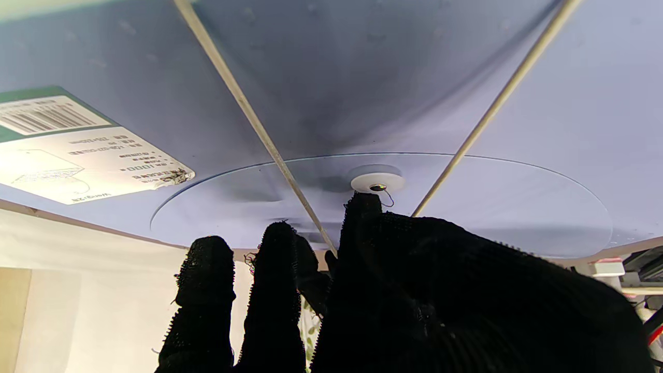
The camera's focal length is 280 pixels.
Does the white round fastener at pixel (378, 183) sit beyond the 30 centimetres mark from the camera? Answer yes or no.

no

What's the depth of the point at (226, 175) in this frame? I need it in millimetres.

130 millimetres

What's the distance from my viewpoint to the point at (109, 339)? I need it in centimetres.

35.0 centimetres

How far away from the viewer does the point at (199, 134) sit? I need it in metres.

0.102 metres

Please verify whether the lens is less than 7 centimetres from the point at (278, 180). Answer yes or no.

no

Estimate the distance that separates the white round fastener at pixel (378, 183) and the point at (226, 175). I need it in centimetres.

7.1 centimetres

